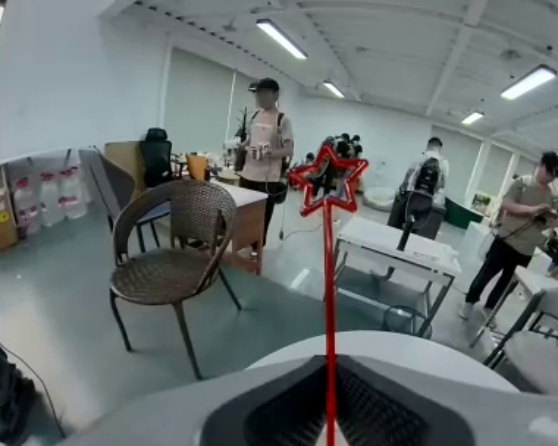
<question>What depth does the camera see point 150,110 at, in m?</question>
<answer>3.274 meters</answer>
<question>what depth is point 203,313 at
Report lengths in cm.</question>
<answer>118.0 centimeters</answer>
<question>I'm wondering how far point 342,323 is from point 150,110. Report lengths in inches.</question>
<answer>157.1 inches</answer>
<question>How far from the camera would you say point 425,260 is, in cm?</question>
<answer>97.4 centimeters</answer>
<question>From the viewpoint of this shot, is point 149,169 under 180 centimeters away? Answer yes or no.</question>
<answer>no</answer>
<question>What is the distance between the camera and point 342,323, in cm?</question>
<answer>124.4 centimeters</answer>
